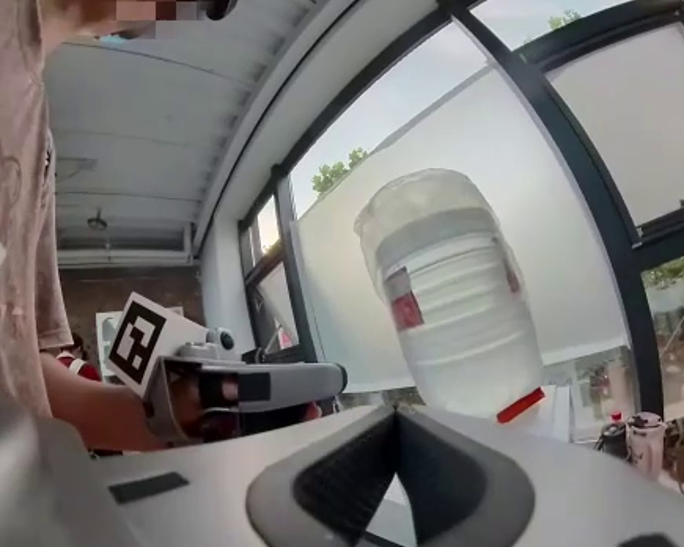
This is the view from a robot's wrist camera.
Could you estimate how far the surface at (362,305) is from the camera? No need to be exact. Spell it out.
one hundred twenty-nine centimetres
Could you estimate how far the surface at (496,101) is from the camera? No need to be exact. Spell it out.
seventy-two centimetres
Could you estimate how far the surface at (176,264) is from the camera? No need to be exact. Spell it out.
two hundred ninety-two centimetres
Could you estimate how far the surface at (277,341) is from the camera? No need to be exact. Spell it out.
two hundred twelve centimetres
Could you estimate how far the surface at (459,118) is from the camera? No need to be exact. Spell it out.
eighty-five centimetres
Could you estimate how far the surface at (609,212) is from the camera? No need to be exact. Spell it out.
forty-one centimetres
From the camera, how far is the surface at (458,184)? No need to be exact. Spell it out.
thirty-seven centimetres
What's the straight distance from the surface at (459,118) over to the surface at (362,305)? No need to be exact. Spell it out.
one hundred three centimetres
